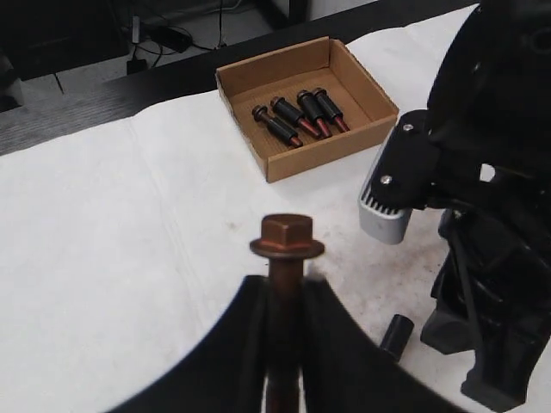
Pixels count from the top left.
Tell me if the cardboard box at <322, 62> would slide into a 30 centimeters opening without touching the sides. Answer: yes
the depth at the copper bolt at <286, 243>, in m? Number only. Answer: 0.107
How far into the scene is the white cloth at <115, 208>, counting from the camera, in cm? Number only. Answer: 42.8
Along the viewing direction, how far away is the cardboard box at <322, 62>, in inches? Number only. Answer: 21.5
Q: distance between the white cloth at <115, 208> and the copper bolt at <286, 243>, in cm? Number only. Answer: 36.0
